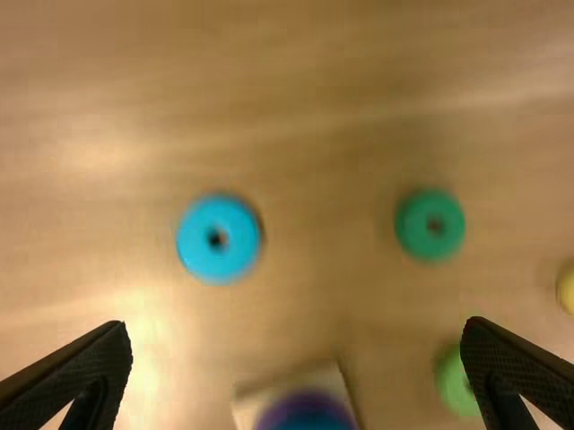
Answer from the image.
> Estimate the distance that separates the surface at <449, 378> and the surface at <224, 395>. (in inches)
6.9 inches
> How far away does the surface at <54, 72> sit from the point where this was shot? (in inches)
10.3 inches
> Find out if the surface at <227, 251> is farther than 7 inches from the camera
yes
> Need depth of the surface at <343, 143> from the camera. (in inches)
11.4 inches
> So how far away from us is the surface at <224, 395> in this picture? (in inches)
10.6 inches
